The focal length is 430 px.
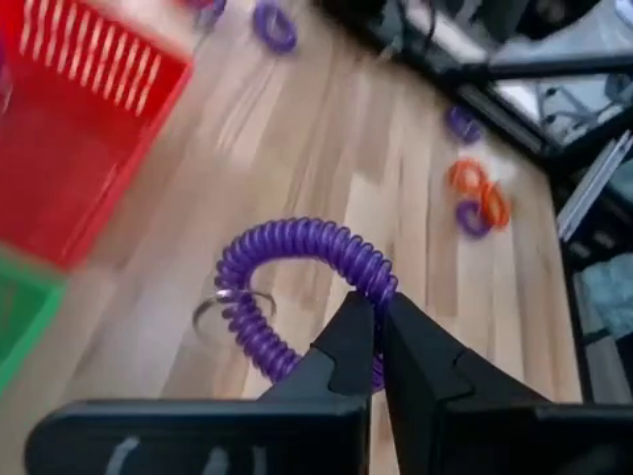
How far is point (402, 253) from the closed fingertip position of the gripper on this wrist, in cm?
28.5

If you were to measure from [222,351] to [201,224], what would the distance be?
0.283ft

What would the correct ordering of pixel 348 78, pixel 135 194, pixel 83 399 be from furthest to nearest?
pixel 348 78 → pixel 135 194 → pixel 83 399

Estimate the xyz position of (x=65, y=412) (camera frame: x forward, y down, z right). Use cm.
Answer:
(3.5, 1.4, -2.0)

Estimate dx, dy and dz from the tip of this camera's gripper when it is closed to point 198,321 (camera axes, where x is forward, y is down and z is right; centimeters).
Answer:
(15.4, 3.1, -8.8)

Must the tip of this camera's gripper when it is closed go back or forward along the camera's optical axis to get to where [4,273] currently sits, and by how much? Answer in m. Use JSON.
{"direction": "forward", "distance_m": 0.067}

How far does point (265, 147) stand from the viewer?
0.356m

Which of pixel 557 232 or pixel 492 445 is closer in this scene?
pixel 492 445

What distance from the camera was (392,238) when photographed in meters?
0.388

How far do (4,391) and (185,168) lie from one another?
167 millimetres

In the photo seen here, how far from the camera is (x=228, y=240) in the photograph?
0.978 feet

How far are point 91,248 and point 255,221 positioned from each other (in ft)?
0.355

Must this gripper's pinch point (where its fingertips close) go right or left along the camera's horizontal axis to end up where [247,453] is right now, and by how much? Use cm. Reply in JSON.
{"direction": "left", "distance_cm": 2.3}

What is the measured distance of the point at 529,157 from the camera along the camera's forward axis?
1.996 ft

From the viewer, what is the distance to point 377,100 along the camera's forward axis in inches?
18.55

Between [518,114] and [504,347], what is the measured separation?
37.1 centimetres

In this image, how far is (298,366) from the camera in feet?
0.221

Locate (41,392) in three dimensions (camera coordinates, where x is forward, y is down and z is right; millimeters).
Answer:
(210, 74, -131)

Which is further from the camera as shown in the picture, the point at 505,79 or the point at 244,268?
the point at 505,79

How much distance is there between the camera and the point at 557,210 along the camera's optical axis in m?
0.589

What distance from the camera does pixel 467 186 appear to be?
1.572ft

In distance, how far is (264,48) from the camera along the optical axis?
40.8 centimetres

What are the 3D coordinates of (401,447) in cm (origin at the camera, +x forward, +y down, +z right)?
(8.1, 4.1, 1.7)

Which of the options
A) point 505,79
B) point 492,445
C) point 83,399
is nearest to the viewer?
point 492,445

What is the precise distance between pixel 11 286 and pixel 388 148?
350mm

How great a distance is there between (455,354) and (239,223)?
0.253 metres

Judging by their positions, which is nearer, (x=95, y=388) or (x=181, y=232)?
(x=95, y=388)
